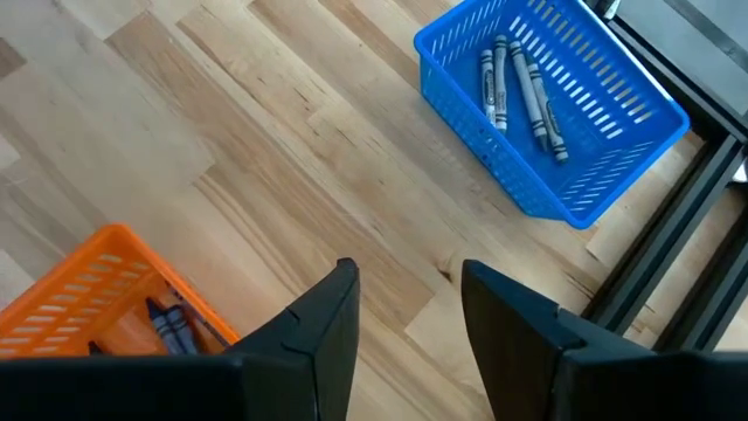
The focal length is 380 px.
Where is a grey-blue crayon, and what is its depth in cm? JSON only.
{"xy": [516, 48], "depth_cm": 28.9}
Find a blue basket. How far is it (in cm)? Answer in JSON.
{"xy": [622, 118], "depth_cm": 27.0}
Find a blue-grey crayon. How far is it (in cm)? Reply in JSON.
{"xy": [175, 313], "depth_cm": 22.8}
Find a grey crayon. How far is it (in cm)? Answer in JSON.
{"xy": [552, 124], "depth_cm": 28.0}
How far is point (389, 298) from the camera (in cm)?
25.4
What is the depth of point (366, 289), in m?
0.25
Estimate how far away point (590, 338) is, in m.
0.06
